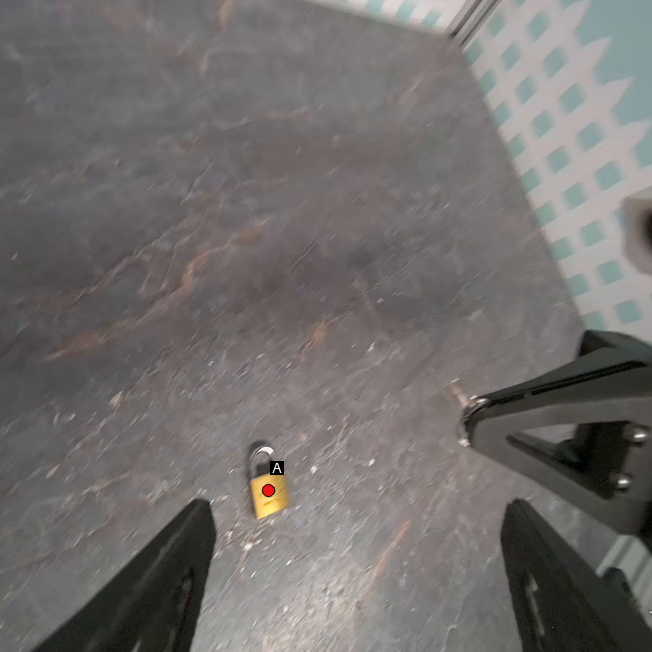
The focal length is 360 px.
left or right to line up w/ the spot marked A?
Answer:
left
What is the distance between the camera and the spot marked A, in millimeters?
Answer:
254 millimeters
